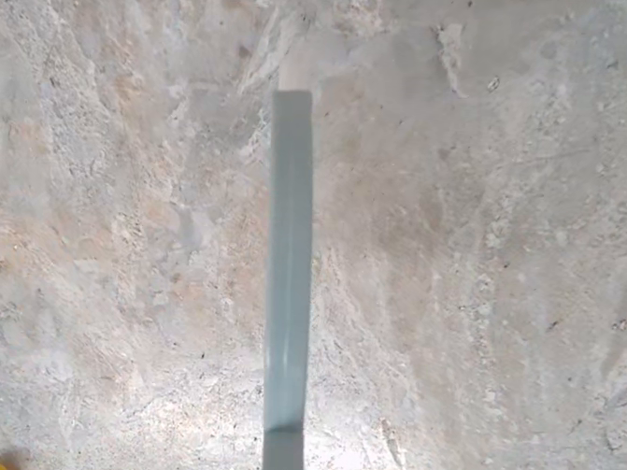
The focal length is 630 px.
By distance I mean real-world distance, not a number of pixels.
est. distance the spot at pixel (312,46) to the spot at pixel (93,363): 17 centimeters
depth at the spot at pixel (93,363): 30 centimeters
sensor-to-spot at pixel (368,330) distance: 26 centimeters
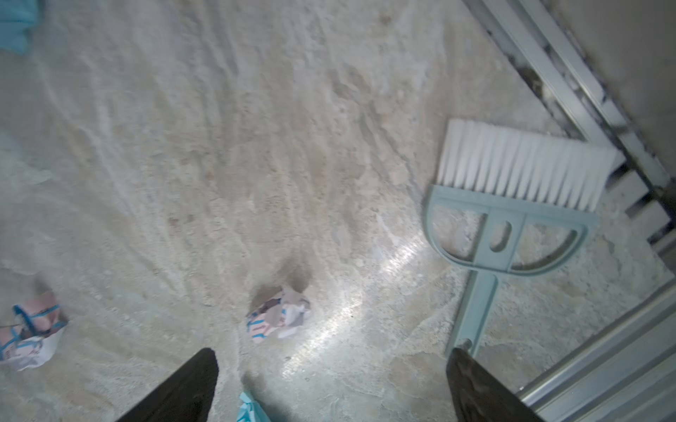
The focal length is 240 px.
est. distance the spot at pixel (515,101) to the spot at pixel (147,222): 26 centimeters
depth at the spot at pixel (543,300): 18 centimeters
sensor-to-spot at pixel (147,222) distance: 17 centimeters
